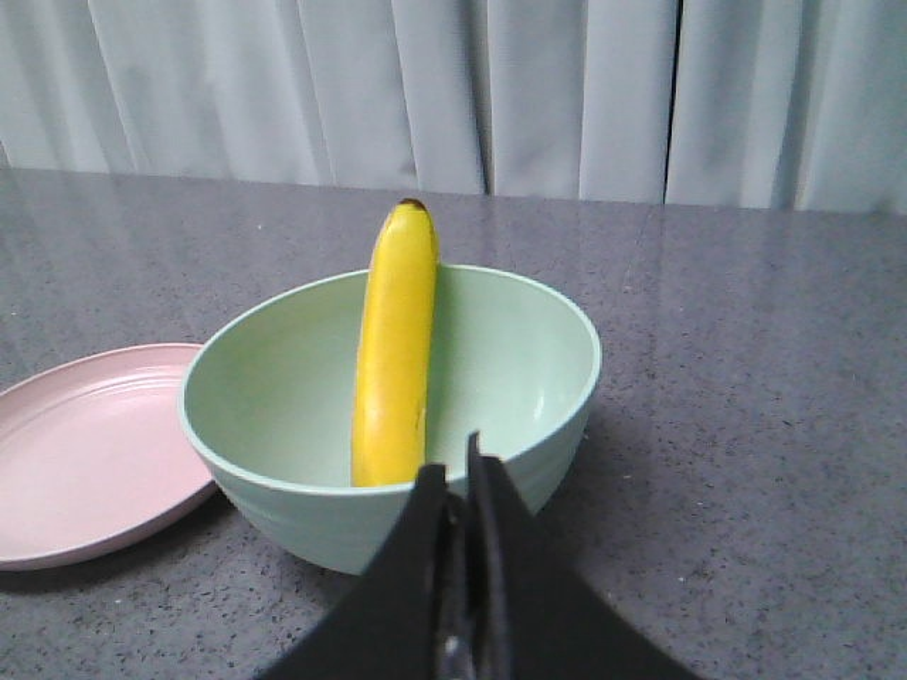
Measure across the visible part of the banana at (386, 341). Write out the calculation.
Real span ≈ 3.8 cm
Opposite edges: (360, 340), (430, 345)
Apparent span = √((430 − 360)² + (345 − 340)²) = 70 px
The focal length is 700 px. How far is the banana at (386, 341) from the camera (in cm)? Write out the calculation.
Depth = focal length × real span ÷ apparent span = 700 × 3.8 ÷ 70 = 38.0 cm
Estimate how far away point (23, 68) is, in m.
0.980
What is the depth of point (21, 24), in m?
0.941
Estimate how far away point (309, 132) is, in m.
0.860
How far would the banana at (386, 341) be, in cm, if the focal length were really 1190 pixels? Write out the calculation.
Depth = focal length × real span ÷ apparent span = 1190 × 3.8 ÷ 70 = 64.6 cm
